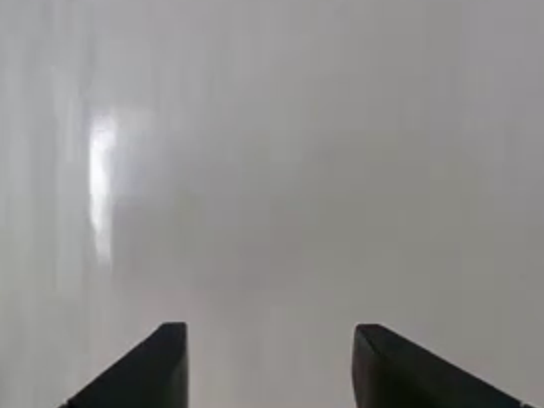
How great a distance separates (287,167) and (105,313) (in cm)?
10.2

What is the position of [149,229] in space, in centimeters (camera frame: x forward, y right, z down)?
(27.7, -5.4, 1.1)

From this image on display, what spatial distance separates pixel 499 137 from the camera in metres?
0.29

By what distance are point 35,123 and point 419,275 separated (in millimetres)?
179

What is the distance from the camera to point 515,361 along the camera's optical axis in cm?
29.6

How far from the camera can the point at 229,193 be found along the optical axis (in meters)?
0.28

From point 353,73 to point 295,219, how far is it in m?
0.07

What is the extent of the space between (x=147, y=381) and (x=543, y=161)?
256 mm

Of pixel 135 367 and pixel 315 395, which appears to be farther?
pixel 315 395

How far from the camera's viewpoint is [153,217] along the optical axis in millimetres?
277

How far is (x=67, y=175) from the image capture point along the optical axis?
0.27 metres

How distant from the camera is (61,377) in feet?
0.90

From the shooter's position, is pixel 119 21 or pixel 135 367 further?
pixel 119 21

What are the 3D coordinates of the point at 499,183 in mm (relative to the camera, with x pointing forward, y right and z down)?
(293, 98, -9)

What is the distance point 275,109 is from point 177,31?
5.3 centimetres

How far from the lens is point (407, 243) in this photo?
0.951 feet

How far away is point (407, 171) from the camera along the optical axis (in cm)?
28.9

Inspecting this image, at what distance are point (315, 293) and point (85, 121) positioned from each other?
0.12 m

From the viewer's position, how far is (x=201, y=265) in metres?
0.28

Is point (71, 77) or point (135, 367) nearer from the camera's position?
point (135, 367)

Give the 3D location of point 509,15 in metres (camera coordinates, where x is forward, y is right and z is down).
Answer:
(0.292, 0.100, -0.081)
